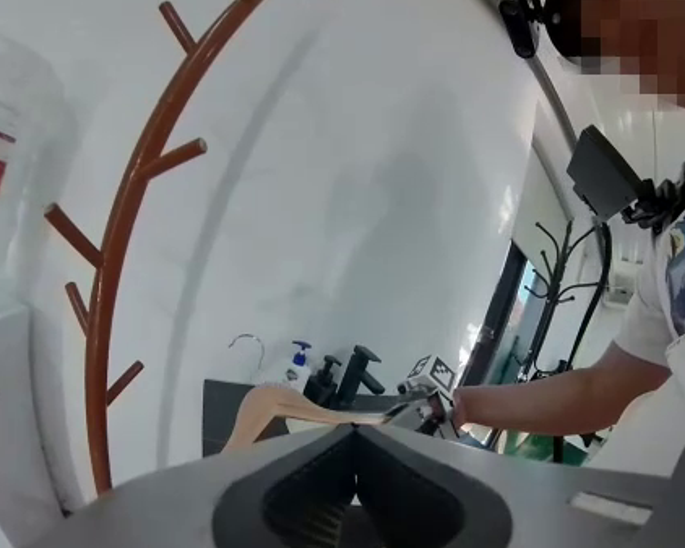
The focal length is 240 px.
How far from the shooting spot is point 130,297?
45.4 cm

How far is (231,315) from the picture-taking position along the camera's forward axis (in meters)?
0.56

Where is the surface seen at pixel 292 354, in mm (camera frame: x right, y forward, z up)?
(-125, 581, -198)

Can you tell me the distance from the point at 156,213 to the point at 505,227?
130.6cm

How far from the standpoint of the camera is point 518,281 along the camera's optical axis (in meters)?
1.66

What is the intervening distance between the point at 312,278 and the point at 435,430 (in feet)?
1.51

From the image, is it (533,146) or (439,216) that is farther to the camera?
(533,146)

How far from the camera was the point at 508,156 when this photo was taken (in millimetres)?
988

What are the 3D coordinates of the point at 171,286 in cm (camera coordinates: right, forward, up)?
(-38.5, 49.5, -1.8)

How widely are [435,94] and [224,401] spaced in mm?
1129

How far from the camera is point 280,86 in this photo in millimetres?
541

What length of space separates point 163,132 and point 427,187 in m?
0.74

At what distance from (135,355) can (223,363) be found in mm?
216

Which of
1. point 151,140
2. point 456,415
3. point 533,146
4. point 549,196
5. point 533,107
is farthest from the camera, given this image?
point 549,196

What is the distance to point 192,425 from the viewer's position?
533 mm

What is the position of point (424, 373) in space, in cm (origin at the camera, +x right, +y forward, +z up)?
(13.8, 37.5, -16.7)

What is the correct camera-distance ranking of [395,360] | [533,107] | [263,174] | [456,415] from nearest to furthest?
[456,415], [263,174], [395,360], [533,107]

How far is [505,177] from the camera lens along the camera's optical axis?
99.1 centimetres

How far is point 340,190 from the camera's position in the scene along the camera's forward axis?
2.125ft

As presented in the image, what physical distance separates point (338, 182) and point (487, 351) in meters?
1.74

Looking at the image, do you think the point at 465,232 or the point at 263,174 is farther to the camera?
the point at 465,232

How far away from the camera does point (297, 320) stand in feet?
2.11

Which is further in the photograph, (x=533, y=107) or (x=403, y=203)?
(x=533, y=107)
